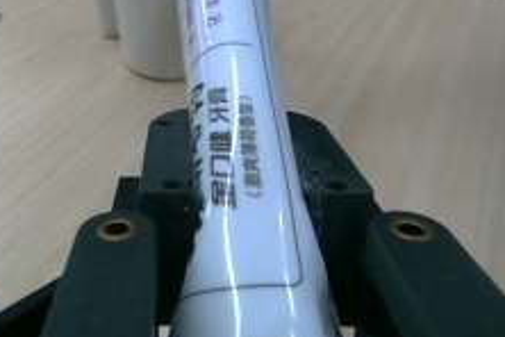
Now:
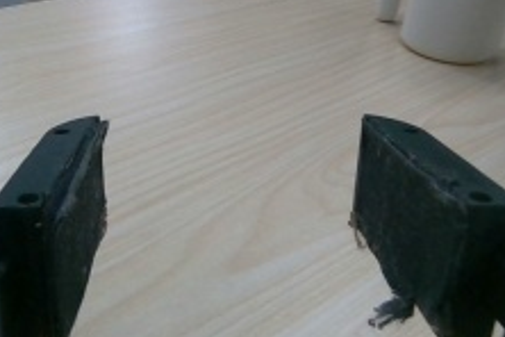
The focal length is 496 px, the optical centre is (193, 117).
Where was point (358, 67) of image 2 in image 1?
[75, 113]
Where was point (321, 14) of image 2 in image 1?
[42, 42]
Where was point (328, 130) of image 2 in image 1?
[28, 231]
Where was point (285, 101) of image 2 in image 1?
out of view
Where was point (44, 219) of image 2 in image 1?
on the gripper
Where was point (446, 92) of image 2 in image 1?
hidden
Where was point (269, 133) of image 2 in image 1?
out of view
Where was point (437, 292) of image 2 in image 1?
on the gripper
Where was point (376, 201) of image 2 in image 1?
on the gripper
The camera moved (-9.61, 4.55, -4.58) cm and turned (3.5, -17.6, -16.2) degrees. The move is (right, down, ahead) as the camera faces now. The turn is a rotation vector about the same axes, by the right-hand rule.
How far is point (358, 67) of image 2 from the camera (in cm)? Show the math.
Same point in image 1: (75, 113)
Lens distortion: small
Corrected for the turn = (75, 113) rotated by (-3.5, 17.6, 16.2) degrees = (229, 132)
Shift in x = 229 - 358 = -129 px
Pixels from centre = 229 - 193 = 36 px
Depth = (focal length * move right - pixels from centre * move ahead) / shift = (496 * (-9.61) - 36 * (-4.58)) / (-129) = (-4766.56 - (-164.88)) / (-129) = -4601.68 / (-129) = 35.7 cm
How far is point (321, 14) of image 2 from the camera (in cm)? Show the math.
Same point in image 1: (42, 42)
Lens distortion: small
Corrected for the turn = (42, 42) rotated by (-3.5, 17.6, 16.2) degrees = (219, 58)
Shift in x = 219 - 321 = -102 px
Pixels from centre = 219 - 193 = 26 px
Depth = (focal length * move right - pixels from centre * move ahead) / shift = (496 * (-9.61) - 26 * (-4.58)) / (-102) = (-4766.56 - (-119.08)) / (-102) = -4647.48 / (-102) = 45.6 cm
